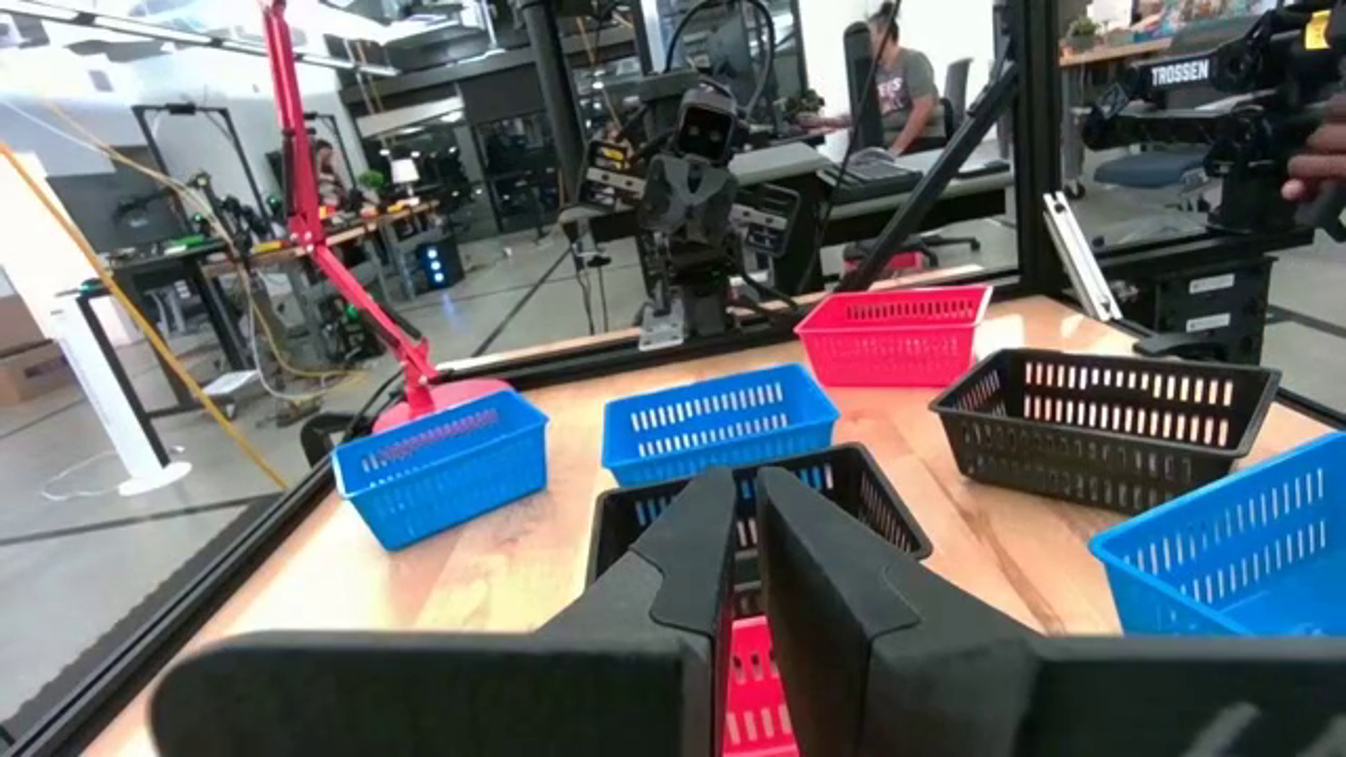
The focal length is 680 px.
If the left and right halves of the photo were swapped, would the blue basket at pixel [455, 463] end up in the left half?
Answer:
no
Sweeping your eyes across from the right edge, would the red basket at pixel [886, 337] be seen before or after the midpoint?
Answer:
before
